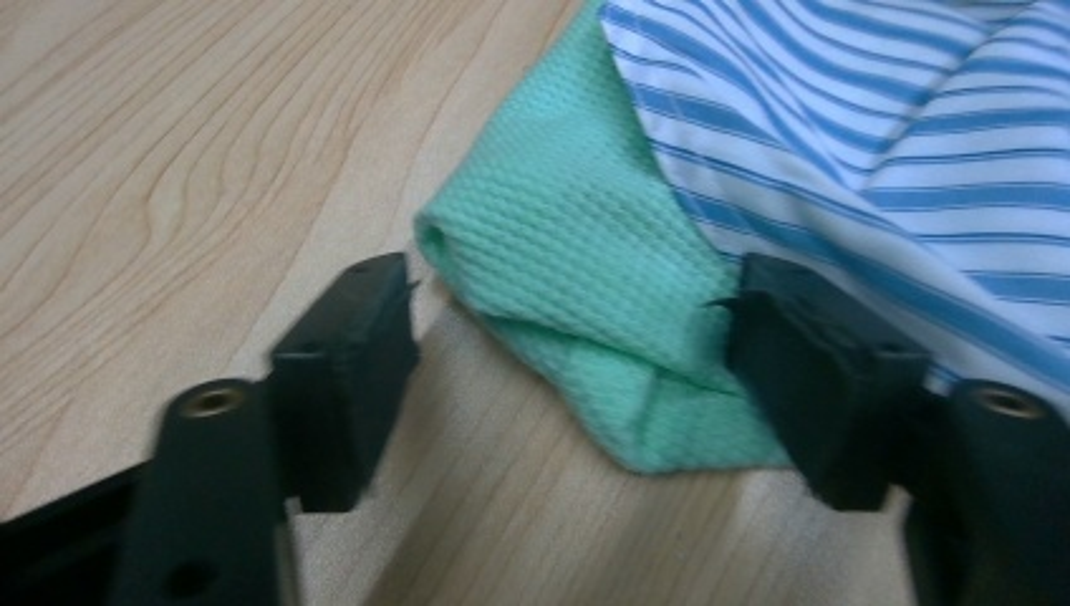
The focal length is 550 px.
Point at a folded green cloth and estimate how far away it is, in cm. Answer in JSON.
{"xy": [569, 266], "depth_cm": 9.1}
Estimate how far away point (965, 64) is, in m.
0.112
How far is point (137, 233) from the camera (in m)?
0.118
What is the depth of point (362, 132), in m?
0.131
